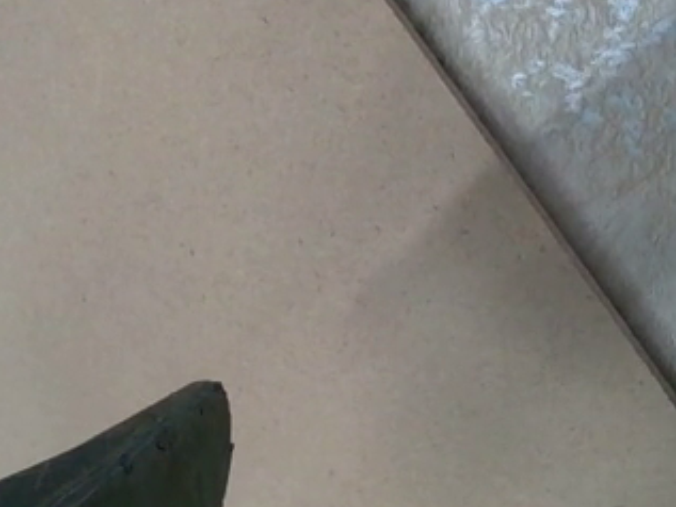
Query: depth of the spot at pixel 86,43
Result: 20.9 centimeters
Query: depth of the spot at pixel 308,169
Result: 18.1 centimeters
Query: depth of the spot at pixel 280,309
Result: 20.0 centimeters
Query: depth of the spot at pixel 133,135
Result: 21.0 centimeters
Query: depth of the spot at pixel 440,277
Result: 17.0 centimeters
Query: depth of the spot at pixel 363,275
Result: 18.1 centimeters
